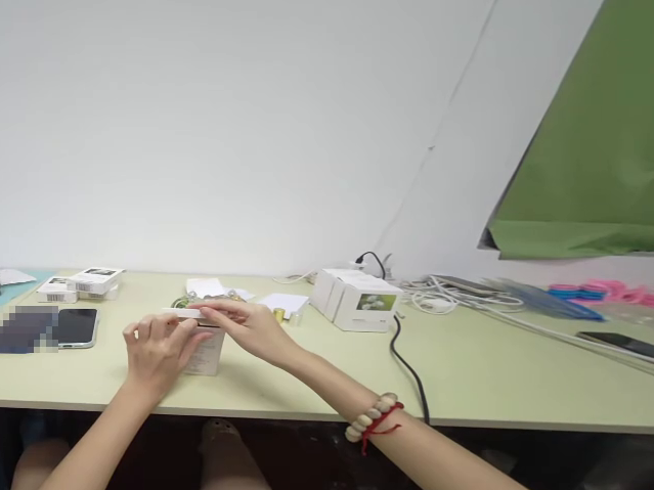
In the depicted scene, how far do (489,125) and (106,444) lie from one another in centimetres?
109.7

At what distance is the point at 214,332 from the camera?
35.2 centimetres

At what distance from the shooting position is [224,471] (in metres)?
0.49

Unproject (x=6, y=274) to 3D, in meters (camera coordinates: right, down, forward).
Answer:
(-0.688, 0.077, 0.517)

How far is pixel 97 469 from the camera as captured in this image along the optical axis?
19.9cm

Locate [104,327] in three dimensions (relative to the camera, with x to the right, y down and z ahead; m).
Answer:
(-0.327, 0.176, 0.426)

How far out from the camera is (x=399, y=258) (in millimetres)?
1073

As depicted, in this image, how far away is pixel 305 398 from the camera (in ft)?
1.31

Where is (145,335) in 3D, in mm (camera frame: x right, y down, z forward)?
(-171, 126, 294)

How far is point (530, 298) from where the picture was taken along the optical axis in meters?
1.04

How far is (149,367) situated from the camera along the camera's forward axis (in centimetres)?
29.0

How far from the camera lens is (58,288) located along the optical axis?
1.550 feet

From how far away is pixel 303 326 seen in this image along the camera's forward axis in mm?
617
